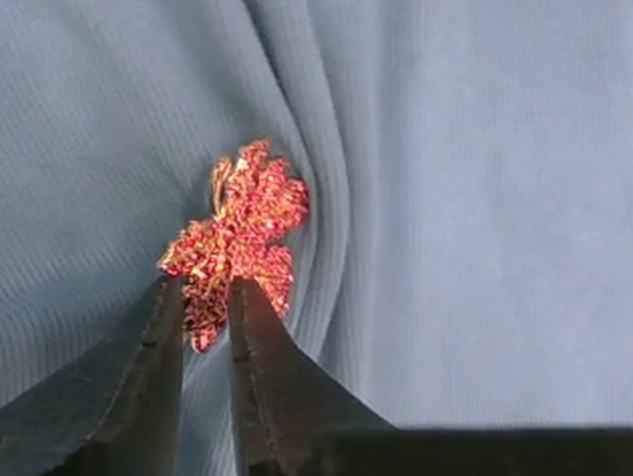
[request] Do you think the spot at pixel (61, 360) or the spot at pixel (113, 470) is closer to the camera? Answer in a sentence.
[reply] Between the spot at pixel (113, 470) and the spot at pixel (61, 360), the nearer to the camera turns out to be the spot at pixel (113, 470).
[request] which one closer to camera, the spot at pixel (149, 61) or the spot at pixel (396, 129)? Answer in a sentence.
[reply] Of the spot at pixel (396, 129) and the spot at pixel (149, 61), the one nearer the lens is the spot at pixel (149, 61).
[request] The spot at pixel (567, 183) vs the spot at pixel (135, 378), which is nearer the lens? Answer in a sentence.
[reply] Between the spot at pixel (567, 183) and the spot at pixel (135, 378), the one more in the foreground is the spot at pixel (135, 378).
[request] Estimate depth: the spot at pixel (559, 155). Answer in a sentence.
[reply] The z-distance from the camera to the spot at pixel (559, 155) is 20.1cm.
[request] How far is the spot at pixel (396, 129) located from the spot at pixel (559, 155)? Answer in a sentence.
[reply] Taking depth into account, the spot at pixel (396, 129) and the spot at pixel (559, 155) are 4.7cm apart.
